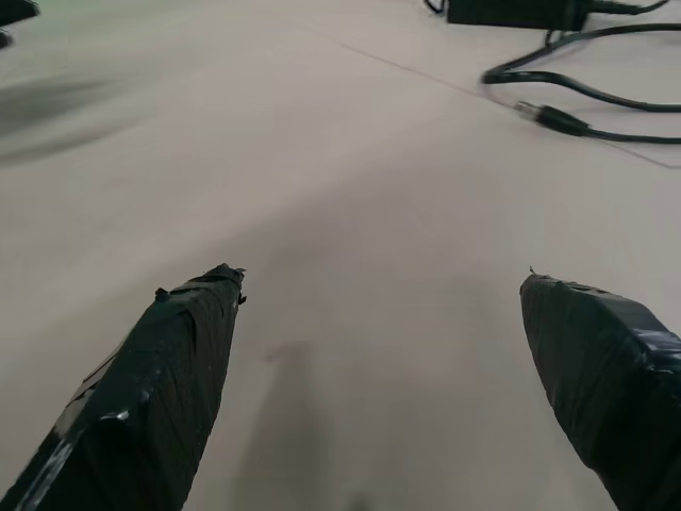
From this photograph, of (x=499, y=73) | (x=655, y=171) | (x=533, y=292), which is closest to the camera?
(x=533, y=292)

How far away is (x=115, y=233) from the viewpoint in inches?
6.57

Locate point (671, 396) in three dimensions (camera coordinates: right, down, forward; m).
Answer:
(0.046, 0.019, 0.056)

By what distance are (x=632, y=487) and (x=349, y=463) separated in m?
0.059

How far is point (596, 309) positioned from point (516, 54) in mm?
252

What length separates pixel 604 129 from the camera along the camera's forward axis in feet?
0.669

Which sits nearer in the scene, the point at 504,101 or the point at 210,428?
the point at 210,428

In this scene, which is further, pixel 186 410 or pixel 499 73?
pixel 499 73

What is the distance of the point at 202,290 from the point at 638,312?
8.0 cm

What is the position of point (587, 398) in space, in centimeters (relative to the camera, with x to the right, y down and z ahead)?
(4.5, 2.5, 7.3)

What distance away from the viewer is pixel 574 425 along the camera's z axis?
0.249 feet

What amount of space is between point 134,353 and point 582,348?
0.076 metres

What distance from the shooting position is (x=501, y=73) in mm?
241

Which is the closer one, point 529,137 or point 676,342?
point 676,342

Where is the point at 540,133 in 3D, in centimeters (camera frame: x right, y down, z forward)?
(10.2, -6.0, 20.6)

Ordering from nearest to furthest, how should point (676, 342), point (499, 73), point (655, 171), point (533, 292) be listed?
point (676, 342), point (533, 292), point (655, 171), point (499, 73)

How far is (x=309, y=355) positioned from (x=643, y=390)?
0.083 m

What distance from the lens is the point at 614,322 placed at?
68 millimetres

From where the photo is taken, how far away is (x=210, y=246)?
157mm

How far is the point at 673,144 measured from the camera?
19.3 centimetres

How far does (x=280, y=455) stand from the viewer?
0.104 metres

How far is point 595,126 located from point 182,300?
8.57 inches

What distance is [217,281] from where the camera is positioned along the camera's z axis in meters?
0.092
